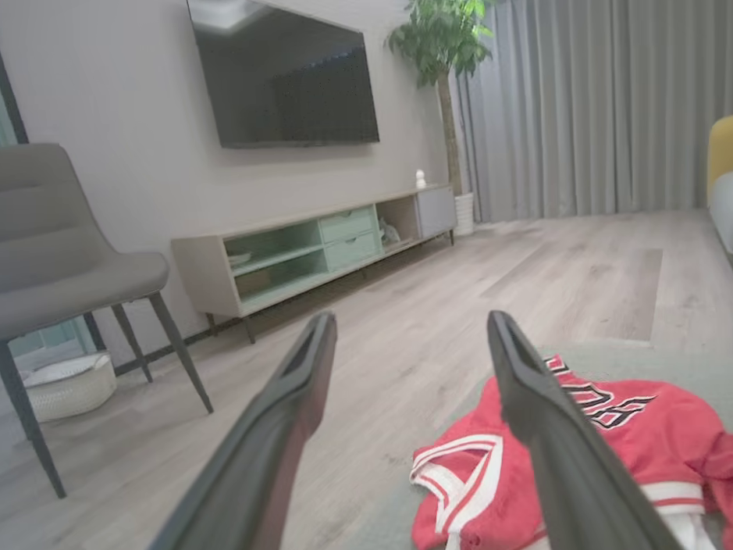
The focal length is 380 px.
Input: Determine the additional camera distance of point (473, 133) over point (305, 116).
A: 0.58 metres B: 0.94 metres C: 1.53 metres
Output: C
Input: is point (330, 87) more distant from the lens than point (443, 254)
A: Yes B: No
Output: B
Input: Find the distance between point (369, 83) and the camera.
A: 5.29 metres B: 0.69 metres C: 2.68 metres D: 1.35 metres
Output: C
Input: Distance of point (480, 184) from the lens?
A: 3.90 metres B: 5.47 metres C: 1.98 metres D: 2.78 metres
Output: A
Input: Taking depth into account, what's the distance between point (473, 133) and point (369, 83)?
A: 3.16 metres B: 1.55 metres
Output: B
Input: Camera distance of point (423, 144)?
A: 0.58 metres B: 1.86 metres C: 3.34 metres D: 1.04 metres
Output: C
